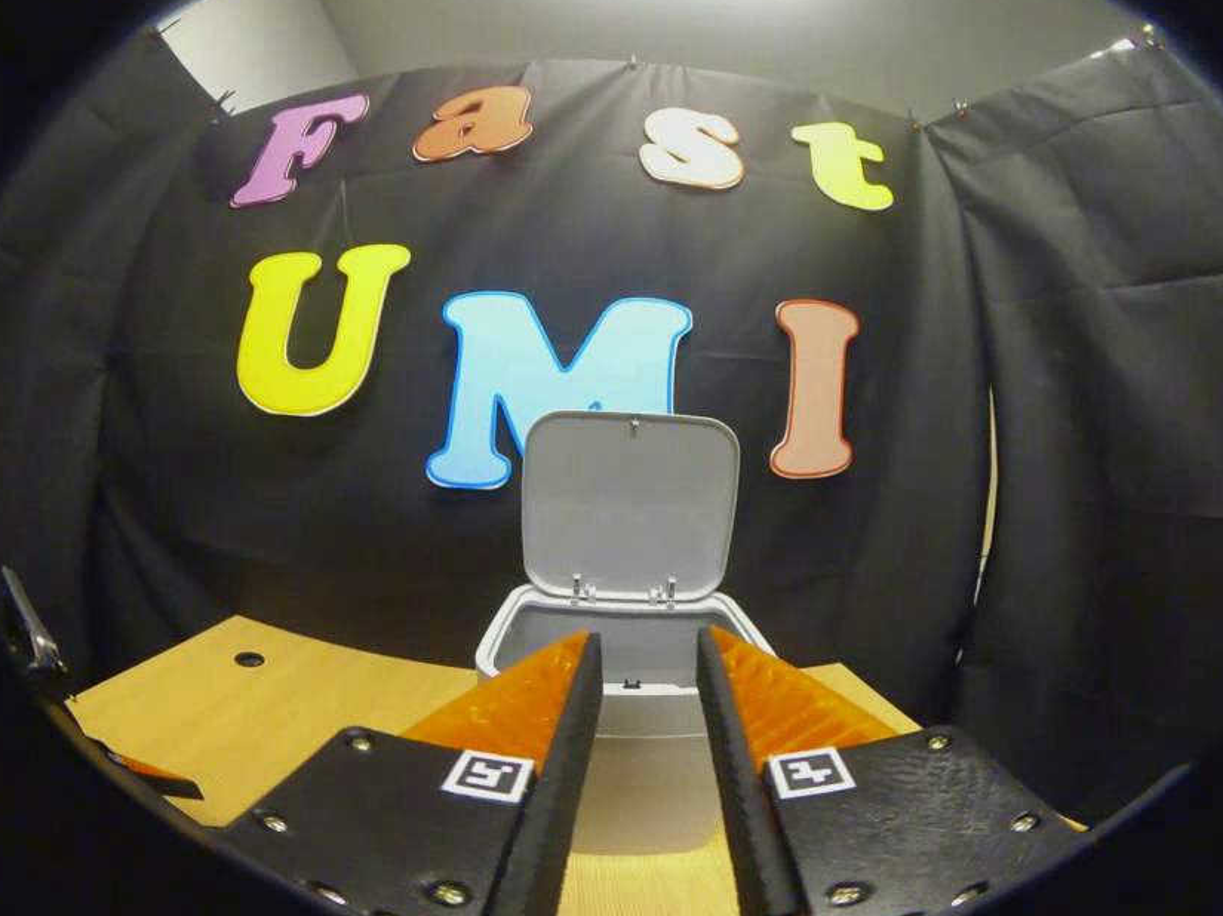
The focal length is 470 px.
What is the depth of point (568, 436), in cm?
39.7
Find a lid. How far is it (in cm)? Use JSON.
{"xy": [626, 494], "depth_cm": 41.1}
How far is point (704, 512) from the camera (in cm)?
41.8
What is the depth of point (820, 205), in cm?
69.6
